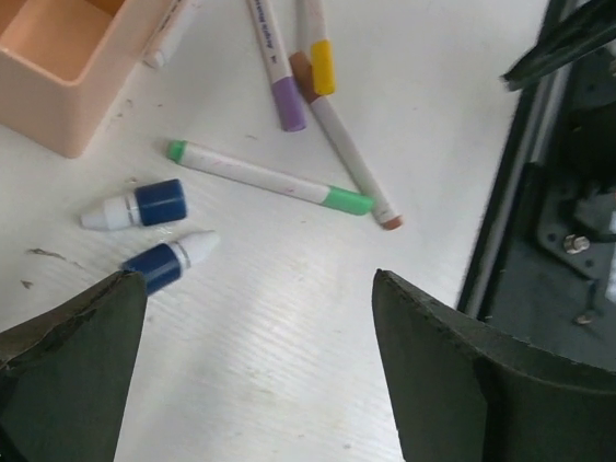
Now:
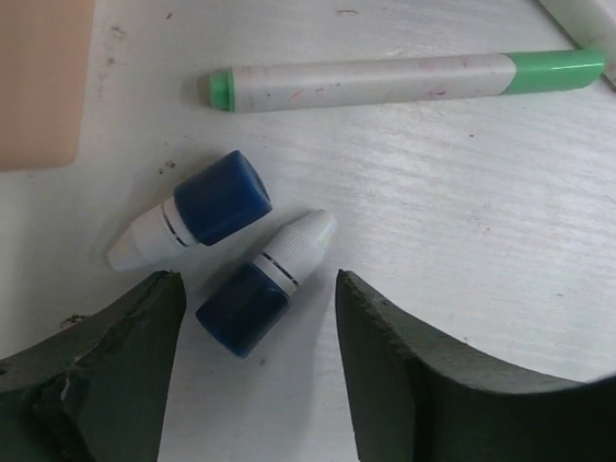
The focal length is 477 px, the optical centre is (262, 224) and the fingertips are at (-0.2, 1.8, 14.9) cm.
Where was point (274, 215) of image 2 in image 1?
[185, 228]
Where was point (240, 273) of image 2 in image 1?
[159, 247]
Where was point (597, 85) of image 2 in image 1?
[369, 217]
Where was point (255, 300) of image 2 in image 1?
[165, 264]
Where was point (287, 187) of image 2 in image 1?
[198, 212]
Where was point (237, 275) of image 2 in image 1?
[157, 247]
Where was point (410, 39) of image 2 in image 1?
[280, 161]
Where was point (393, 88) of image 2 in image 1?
[267, 178]
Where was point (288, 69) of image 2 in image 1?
[215, 151]
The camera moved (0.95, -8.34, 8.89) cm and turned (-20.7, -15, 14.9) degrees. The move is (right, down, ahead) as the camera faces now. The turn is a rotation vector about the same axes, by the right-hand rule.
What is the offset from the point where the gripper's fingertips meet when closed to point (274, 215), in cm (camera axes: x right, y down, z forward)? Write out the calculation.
Match in image 1: (185, 228)
Lens distortion: small
Corrected for the turn = (185, 228) rotated by (20.7, 15, -14.9) degrees = (290, 55)
Parallax in y = 55 - 215 = -160 px
Pixels from centre = 55 - 224 = -169 px
Depth = (focal length × move down - pixels from centre × move ahead) / parallax = (477 × (-8.34) - (-169) × 8.89) / (-160) = (-3978.18 - (-1502.41)) / (-160) = -2475.77 / (-160) = 15.5 cm
Right of the camera = (x - centre x) × depth / focal length = (274 - 262) × 15.5 / 477 = 0.4 cm
Down from the camera = (y - centre y) × depth / focal length = (215 - 224) × 15.5 / 477 = -0.3 cm
Offset = (right, down, depth) - fingertips = (0.4, -0.3, 15.5) - (-0.2, 1.8, 14.9) = (0.6, -2.1, 0.6) cm
Would the fingertips close on that exact spot? no
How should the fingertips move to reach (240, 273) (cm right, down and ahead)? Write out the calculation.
Match in image 1: (159, 247)
Lens distortion: small
Corrected for the turn = (159, 247) rotated by (20.7, 15, -14.9) degrees = (270, 82)
Parallax in y = 82 - 273 = -191 px
Pixels from centre = 82 - 224 = -142 px
Depth = (focal length × move down - pixels from centre × move ahead) / parallax = (477 × (-8.34) - (-142) × 8.89) / (-191) = (-3978.18 - (-1262.38)) / (-191) = -2715.8 / (-191) = 14.2 cm
Right of the camera = (x - centre x) × depth / focal length = (240 - 262) × 14.2 / 477 = -0.7 cm
Down from the camera = (y - centre y) × depth / focal length = (273 - 224) × 14.2 / 477 = 1.5 cm
Offset = (right, down, depth) - fingertips = (-0.7, 1.5, 14.2) - (-0.2, 1.8, 14.9) = (-0.5, -0.3, -0.7) cm
Would the fingertips close on that exact spot? yes
